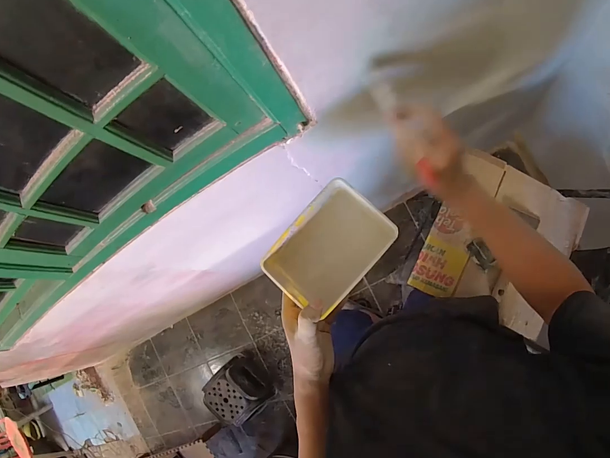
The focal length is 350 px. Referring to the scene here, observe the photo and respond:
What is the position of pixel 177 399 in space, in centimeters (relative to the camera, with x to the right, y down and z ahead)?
(-72.2, 91.0, 162.4)

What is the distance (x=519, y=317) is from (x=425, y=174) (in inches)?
17.28

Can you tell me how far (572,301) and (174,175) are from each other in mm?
583

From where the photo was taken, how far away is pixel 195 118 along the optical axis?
0.445 metres

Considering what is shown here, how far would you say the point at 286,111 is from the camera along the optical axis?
1.597ft

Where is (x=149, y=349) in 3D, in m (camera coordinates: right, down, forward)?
(-0.887, 0.660, 1.708)

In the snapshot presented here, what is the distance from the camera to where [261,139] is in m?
0.529

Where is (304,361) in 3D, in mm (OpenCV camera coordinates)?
(-4, 173, 429)

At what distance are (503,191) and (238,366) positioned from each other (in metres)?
1.266

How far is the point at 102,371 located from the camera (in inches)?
71.26

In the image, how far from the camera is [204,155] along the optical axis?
505 mm

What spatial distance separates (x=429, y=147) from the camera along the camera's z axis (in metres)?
0.402

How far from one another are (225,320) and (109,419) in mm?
1307

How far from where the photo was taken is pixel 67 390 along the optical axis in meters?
1.965

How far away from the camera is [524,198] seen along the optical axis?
640 mm

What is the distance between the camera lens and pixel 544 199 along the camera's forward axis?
626 mm
